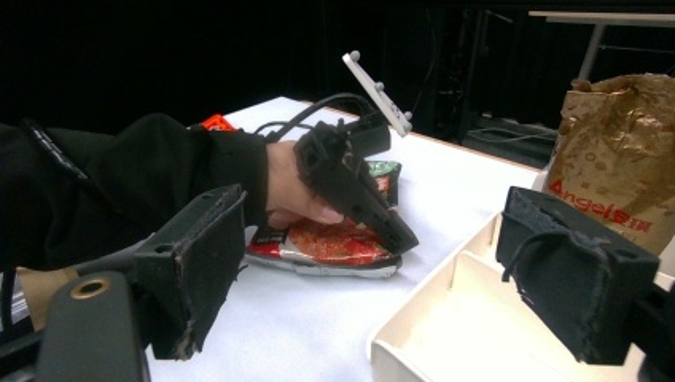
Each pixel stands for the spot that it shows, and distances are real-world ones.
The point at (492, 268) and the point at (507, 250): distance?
The segment joining the point at (492, 268) and the point at (507, 250) has a length of 16.7 cm.
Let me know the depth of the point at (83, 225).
The camera sees the point at (83, 225) at a depth of 23.4 cm.
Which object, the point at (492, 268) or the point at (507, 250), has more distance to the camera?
Of the pair the point at (492, 268) and the point at (507, 250), the one farther out is the point at (492, 268).
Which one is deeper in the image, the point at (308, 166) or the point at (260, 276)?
In this photo, of the point at (260, 276) and the point at (308, 166), the more distant one is the point at (260, 276).
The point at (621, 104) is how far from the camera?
The point at (621, 104) sits 21.1 cm from the camera.
